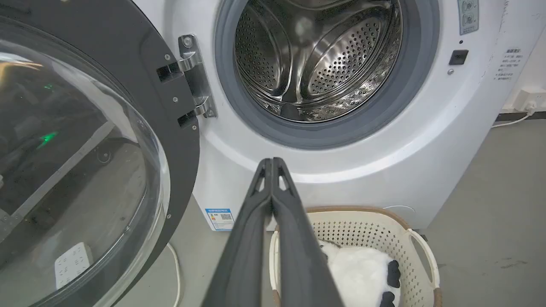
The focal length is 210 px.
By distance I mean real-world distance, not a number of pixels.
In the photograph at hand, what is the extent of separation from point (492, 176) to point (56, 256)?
115.6 centimetres

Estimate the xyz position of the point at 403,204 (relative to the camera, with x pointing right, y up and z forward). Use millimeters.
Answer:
(314, -102, 509)

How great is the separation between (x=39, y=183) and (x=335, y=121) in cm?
47.8

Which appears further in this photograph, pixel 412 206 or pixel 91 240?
pixel 412 206

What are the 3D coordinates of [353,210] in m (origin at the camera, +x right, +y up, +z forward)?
(0.190, -0.116, 0.505)

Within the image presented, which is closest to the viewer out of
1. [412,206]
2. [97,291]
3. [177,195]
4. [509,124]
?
[97,291]

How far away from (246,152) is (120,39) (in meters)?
0.28

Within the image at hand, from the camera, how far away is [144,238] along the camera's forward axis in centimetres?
26.6

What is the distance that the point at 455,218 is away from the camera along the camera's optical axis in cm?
61.6

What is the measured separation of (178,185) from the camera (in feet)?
1.21

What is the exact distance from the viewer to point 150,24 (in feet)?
0.87

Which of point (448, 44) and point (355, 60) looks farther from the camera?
point (355, 60)

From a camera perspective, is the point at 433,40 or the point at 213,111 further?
the point at 213,111

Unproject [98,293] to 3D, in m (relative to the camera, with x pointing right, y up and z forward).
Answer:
(-0.232, -0.174, 0.264)

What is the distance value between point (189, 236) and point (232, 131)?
406 millimetres

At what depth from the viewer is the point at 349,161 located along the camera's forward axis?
45.2cm

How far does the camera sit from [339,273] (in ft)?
1.42

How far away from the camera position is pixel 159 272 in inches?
22.85

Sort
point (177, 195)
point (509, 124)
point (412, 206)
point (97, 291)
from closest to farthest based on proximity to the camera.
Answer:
point (97, 291) < point (177, 195) < point (412, 206) < point (509, 124)

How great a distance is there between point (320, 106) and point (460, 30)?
251 millimetres

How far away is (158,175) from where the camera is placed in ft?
0.86

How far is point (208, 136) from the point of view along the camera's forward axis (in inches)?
17.24

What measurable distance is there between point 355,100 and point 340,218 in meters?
0.28
